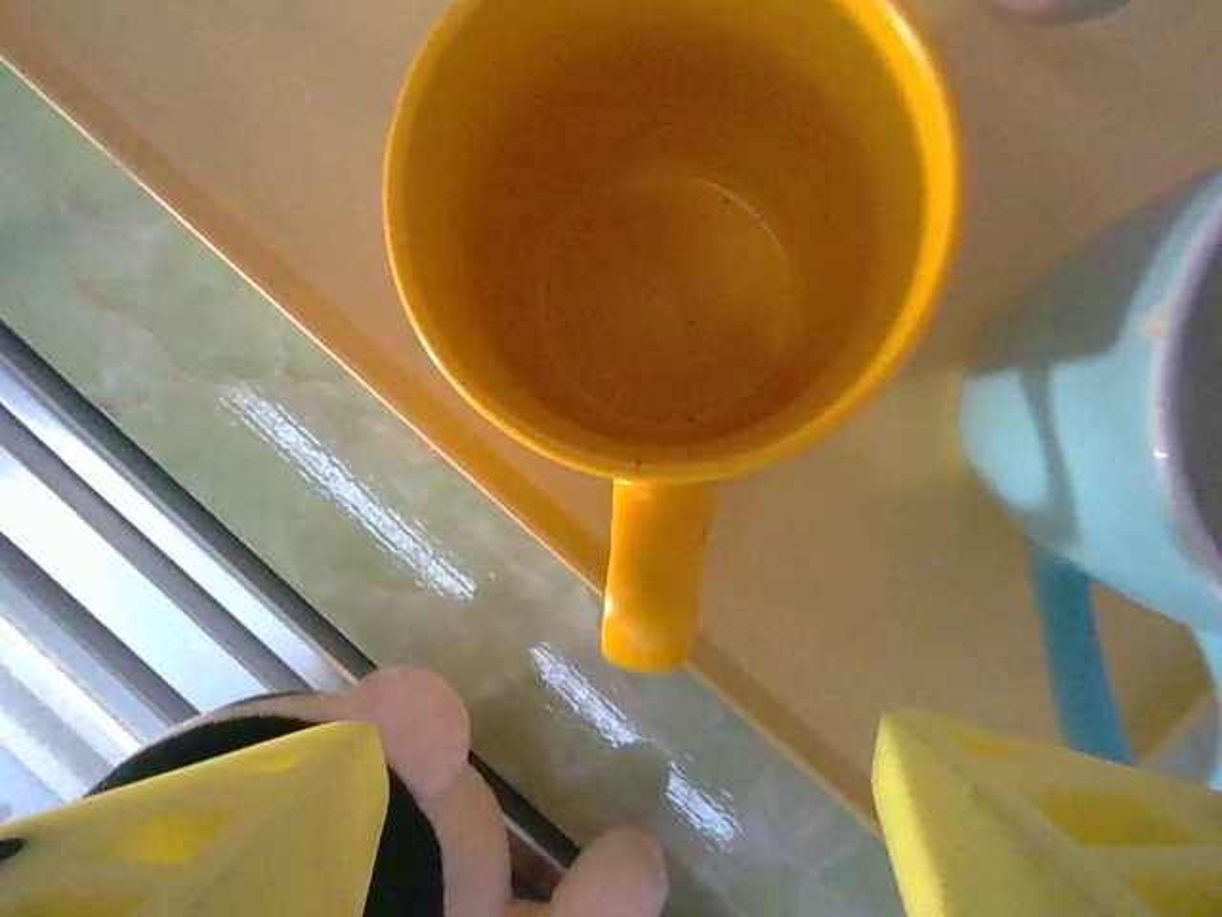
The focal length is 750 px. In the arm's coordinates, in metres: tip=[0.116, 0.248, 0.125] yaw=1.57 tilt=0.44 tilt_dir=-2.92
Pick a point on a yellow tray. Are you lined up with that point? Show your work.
Yellow tray: at (867, 591)
Spot straight below the gripper: (648, 677)
Gap right in the image ≈ 0.053 m
Gap up in the image ≈ -0.001 m
Image right, in the arm's axes = (cos(yaw), sin(yaw)) = (cos(1.57), sin(1.57)) = (0.001, 1.000)
Image up, in the arm's axes = (-sin(yaw), cos(yaw)) = (-1.000, 0.001)
Move = gap right × image right + gap up × image up = 0.053 × (0.001, 1.000) + (-0.001) × (-1.000, 0.001) = (0.001, 0.053) m
Target = tip + move = (0.116, 0.248) + (0.001, 0.053) = (0.117, 0.301) m
Length of the move = √(0.001² + 0.053²) = 0.053 m
Lined up (within 0.02 m)? 0.053 ≥ 0.02, so no
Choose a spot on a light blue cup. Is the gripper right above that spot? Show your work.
Light blue cup: at (1093, 390)
Spot straight below the gripper: (648, 677)
Gap right in the image ≈ 0.066 m
Gap up in the image ≈ 0.044 m
Image right, in the arm's axes = (cos(yaw), sin(yaw)) = (cos(1.57), sin(1.57)) = (0.001, 1.000)
Image up, in the arm's axes = (-sin(yaw), cos(yaw)) = (-1.000, 0.001)
Move = gap right × image right + gap up × image up = 0.066 × (0.001, 1.000) + 0.044 × (-1.000, 0.001) = (-0.044, 0.066) m
Target = tip + move = (0.116, 0.248) + (-0.044, 0.066) = (0.072, 0.314) m
Length of the move = √((-0.044)² + 0.066²) = 0.079 m
Lined up (within 0.02 m)? 0.079 ≥ 0.02, so no
